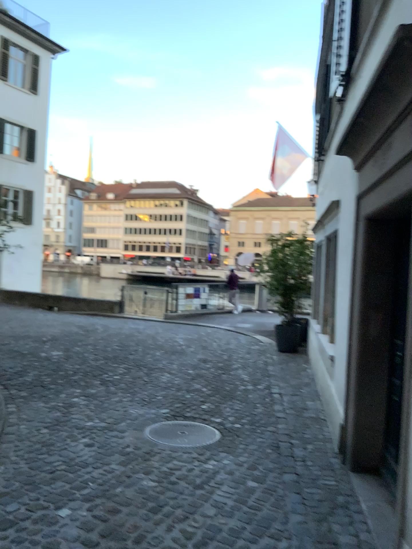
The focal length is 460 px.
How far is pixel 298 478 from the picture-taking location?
343 centimetres

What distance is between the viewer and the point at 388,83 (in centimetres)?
240

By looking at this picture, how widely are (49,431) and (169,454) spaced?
110cm

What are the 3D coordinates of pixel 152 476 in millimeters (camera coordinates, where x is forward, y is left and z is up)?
(3287, 377, -1481)

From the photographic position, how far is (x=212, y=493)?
3090mm

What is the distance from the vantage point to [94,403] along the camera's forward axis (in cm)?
482

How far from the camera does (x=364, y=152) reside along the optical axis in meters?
3.28

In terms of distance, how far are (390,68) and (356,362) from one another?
7.13ft

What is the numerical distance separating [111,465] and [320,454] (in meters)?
1.74

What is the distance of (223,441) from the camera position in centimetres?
407

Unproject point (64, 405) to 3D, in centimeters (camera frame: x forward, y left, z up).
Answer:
(466, 142, -139)

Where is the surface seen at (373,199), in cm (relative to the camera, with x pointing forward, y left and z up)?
(309, -113, 46)

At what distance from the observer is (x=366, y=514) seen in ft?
9.63

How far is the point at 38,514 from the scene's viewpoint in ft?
8.73

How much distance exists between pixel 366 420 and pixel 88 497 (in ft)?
6.81

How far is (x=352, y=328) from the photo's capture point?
369cm
